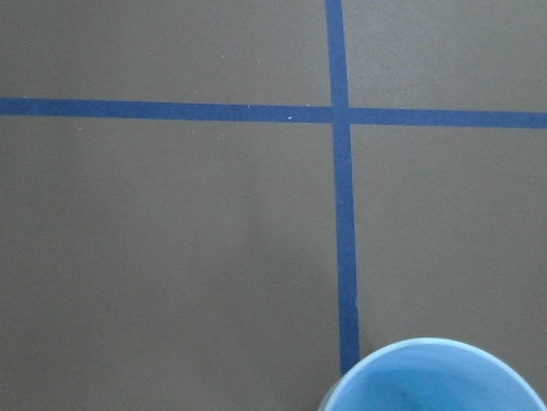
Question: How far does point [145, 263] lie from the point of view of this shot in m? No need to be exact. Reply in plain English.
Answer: Roughly 0.25 m.

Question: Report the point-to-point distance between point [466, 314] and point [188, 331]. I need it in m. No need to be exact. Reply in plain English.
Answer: Looks like 0.14 m.

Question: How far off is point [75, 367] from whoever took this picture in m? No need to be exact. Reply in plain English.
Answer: 0.24 m.

